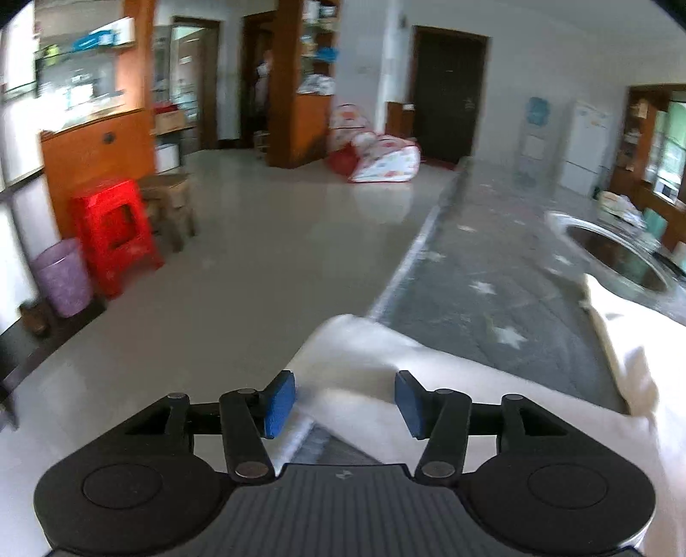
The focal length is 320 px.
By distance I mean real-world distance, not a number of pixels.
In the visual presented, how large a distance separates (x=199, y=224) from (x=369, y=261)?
3.766 ft

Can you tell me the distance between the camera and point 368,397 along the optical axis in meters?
0.159

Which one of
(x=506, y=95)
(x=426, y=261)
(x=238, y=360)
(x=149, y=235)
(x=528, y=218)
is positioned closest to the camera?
(x=426, y=261)

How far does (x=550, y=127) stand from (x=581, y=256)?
4125 mm

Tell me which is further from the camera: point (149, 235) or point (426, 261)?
point (149, 235)

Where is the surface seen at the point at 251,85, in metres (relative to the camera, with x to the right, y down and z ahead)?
(-1.229, -2.816, 3.335)

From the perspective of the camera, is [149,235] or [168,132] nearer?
[149,235]

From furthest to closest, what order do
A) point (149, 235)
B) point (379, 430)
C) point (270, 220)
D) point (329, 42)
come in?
point (329, 42) → point (270, 220) → point (149, 235) → point (379, 430)

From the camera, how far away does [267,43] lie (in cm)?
318.6

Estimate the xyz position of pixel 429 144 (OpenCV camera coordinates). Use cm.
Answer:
(116.2, -218.8, 397.0)

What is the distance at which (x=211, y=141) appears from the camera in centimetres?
388.5

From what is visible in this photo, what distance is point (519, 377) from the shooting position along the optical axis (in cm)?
18.7

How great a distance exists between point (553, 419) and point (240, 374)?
102.5cm

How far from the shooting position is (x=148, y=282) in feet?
4.427

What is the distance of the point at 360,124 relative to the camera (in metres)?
3.241

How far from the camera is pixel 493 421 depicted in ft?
0.282

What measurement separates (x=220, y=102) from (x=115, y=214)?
351.7cm

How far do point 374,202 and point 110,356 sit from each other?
206.1 centimetres

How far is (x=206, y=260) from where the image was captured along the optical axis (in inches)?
60.74

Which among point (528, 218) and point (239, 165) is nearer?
point (528, 218)

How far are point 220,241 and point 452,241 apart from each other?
163.5 centimetres

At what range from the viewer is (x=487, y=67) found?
9.908 feet

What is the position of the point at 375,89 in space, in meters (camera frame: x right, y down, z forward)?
(0.330, -2.382, 3.022)
